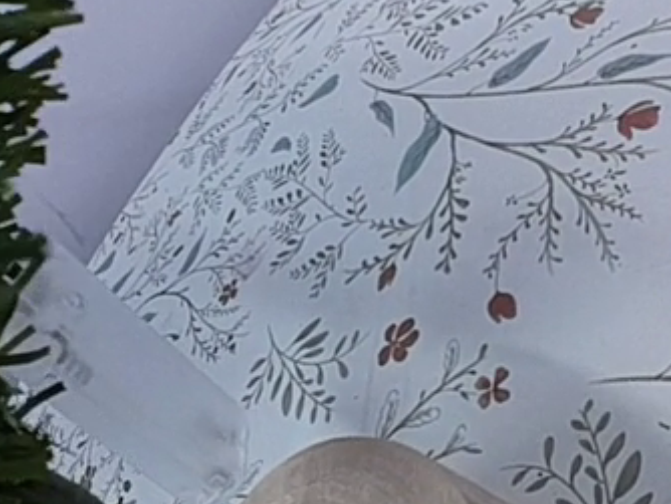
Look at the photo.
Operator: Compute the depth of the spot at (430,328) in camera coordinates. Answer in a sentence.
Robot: From the lens, the spot at (430,328) is about 21.1 cm away.
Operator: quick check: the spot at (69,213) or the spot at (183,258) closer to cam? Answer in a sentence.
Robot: Comparing the spot at (69,213) with the spot at (183,258), the nearer to the camera is the spot at (183,258).
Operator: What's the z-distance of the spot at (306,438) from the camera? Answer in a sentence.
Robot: The distance from the camera to the spot at (306,438) is 22.4 cm.
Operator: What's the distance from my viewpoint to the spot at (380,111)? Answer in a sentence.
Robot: The z-distance from the camera to the spot at (380,111) is 32.0 cm.
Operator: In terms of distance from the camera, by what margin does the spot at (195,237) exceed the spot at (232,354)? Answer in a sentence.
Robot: How much farther the spot at (195,237) is than the spot at (232,354) from the camera: 10.7 cm.
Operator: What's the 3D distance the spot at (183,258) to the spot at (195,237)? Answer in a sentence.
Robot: The distance from the spot at (183,258) to the spot at (195,237) is 1.4 cm.
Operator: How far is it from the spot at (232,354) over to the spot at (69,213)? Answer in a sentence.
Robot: The distance separating the spot at (232,354) and the spot at (69,213) is roughly 36.9 cm.
